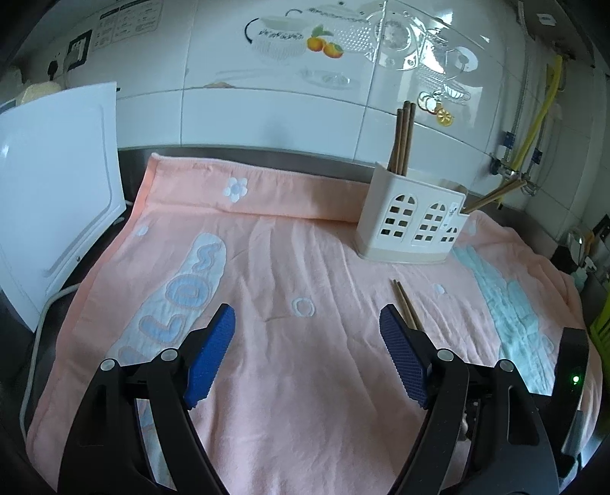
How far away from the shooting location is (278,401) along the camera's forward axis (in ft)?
0.56

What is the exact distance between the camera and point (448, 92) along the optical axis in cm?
33.9

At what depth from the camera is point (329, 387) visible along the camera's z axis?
187 mm

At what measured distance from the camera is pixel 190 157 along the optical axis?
1.089 ft

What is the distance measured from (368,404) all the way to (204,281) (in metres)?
0.23

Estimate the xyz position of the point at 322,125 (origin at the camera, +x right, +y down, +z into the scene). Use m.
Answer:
(0.027, -0.215, 0.379)

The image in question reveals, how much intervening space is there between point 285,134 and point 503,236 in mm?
622

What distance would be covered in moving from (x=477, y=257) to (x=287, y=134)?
1.609ft

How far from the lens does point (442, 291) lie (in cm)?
32.6

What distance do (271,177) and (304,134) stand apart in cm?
9.9

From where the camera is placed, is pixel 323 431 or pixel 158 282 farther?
pixel 158 282

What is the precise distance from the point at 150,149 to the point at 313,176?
1.040ft

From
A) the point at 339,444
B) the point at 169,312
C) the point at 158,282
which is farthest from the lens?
the point at 158,282

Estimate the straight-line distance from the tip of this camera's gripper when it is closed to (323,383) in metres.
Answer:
0.11

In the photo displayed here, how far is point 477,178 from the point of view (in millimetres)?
461

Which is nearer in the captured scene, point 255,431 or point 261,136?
point 255,431

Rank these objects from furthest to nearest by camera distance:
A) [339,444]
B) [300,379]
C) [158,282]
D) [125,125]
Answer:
1. [125,125]
2. [158,282]
3. [300,379]
4. [339,444]

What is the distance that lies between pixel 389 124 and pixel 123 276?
502 mm

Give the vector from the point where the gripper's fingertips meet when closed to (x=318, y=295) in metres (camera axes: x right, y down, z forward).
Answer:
(0.014, 0.025, 0.153)

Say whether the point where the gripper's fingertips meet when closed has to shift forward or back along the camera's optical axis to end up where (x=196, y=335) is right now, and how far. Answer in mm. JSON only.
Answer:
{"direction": "back", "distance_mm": 47}

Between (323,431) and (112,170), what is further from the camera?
(112,170)

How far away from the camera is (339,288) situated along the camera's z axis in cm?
29.9

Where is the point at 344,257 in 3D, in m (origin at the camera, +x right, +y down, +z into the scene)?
(0.056, 0.017, 0.355)

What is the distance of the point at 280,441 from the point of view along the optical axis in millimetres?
139

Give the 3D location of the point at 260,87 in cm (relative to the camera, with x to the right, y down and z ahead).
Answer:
(-7.9, -26.9, 32.6)

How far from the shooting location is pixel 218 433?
0.13 metres

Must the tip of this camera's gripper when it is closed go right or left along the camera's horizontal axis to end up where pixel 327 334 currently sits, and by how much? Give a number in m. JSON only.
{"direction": "right", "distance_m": 0.021}
